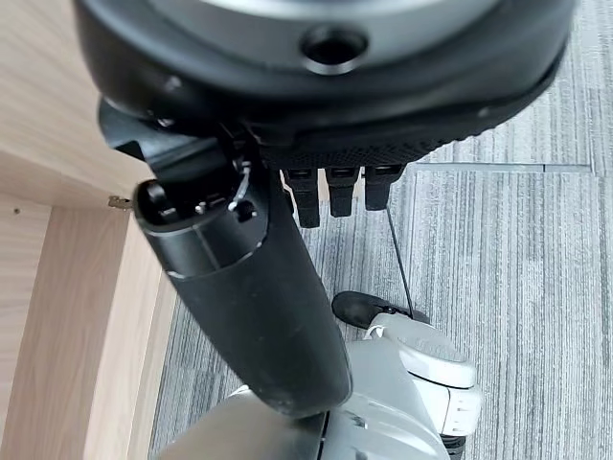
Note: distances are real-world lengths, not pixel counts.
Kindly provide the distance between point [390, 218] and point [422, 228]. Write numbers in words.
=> six centimetres
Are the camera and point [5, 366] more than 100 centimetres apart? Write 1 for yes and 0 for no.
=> 0
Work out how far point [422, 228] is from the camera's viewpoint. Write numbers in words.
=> fifty-seven centimetres
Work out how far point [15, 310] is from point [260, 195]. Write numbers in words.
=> seventy-eight centimetres
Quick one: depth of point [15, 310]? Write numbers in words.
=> fifty-seven centimetres
